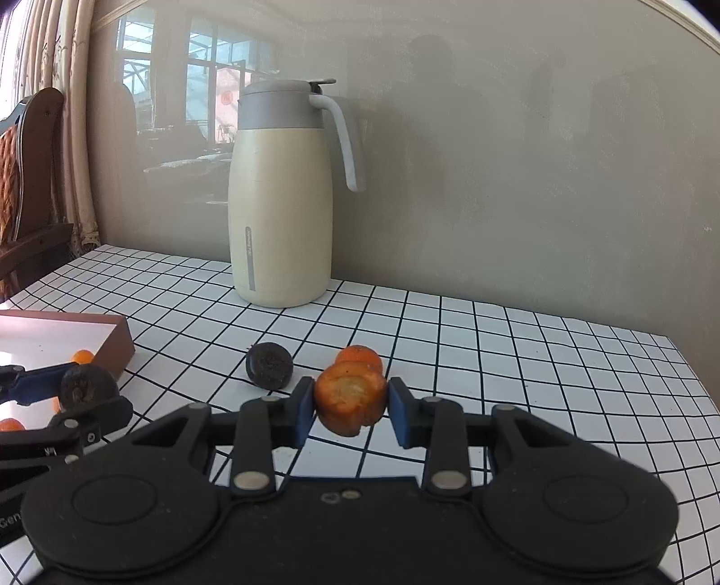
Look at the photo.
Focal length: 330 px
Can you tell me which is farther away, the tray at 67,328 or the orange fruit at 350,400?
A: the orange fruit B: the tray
B
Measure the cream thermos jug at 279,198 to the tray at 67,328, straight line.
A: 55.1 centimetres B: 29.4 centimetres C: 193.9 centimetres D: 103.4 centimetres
B
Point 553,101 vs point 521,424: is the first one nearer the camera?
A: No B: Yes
A
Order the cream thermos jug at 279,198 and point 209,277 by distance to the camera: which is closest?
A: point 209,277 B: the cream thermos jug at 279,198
B
